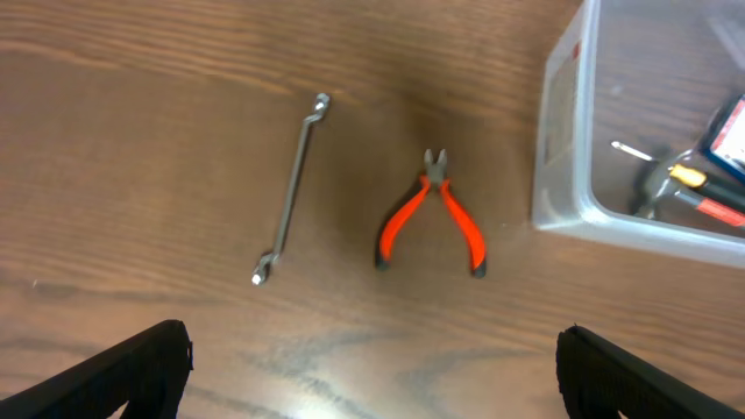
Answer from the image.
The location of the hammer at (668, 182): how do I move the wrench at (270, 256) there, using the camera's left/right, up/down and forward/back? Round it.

32 cm right, then 6 cm up, then 0 cm forward

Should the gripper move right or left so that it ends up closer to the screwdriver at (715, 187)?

right

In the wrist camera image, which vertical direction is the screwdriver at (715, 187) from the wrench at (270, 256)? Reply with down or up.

up

